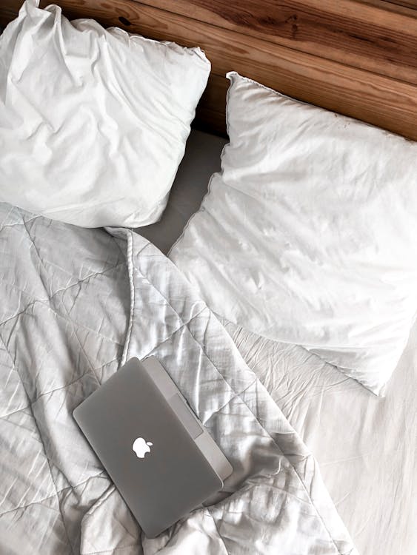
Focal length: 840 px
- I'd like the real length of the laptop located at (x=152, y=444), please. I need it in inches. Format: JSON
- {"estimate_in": 11.8}
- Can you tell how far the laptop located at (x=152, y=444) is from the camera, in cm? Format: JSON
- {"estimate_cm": 161.2}
